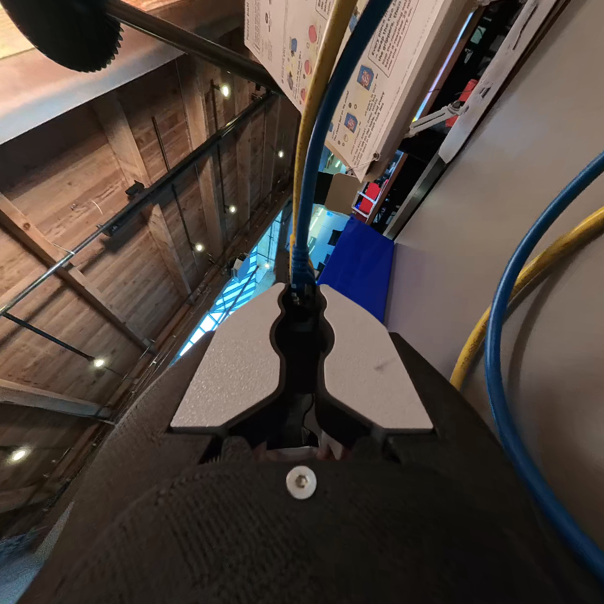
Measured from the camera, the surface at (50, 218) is 251.4 centimeters away.
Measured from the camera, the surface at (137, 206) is 291.8 centimeters away.
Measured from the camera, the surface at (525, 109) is 22.9 centimeters away.
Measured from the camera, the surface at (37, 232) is 220.0 centimeters away.
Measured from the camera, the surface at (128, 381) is 473.3 centimeters away.
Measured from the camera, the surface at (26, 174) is 219.1 centimeters away.
